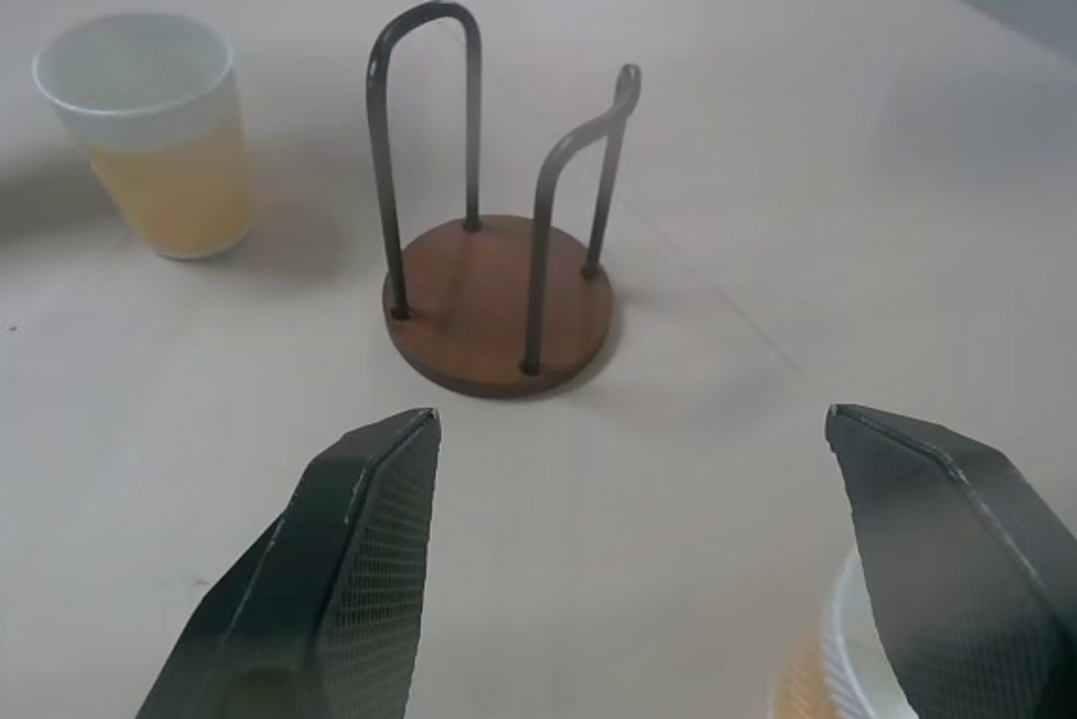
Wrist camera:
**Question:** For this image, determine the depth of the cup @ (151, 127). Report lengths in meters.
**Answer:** It's 0.291 m away.

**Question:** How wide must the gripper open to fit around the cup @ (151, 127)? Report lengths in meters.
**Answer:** That'd be about 0.069 m.

